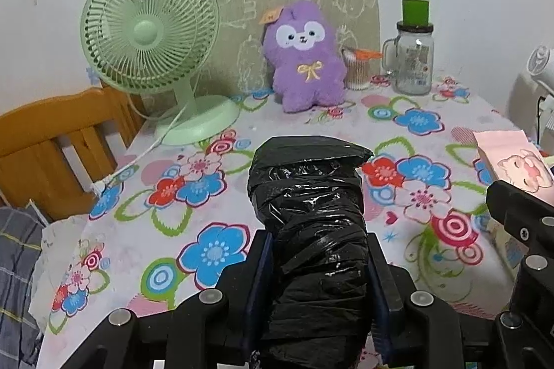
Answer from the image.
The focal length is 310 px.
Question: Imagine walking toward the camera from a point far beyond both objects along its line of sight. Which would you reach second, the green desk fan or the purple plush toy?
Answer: the green desk fan

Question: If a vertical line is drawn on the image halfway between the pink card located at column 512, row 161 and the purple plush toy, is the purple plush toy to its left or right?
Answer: left

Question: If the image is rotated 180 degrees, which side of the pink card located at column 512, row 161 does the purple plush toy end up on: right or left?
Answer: right

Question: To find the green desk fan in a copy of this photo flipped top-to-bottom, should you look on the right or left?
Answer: left

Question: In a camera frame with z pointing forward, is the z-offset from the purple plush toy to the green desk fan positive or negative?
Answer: negative

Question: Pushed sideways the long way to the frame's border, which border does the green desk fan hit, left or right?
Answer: right

